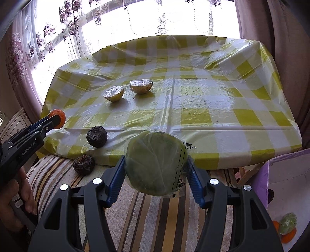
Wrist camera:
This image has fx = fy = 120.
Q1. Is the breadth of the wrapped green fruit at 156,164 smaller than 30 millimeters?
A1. no

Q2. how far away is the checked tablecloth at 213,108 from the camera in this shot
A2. approx. 226 millimeters

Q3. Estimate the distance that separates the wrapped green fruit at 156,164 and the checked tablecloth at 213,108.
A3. approx. 188 millimeters

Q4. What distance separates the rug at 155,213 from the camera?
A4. approx. 108 millimeters

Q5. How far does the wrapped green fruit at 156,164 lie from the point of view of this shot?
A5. approx. 100 millimeters

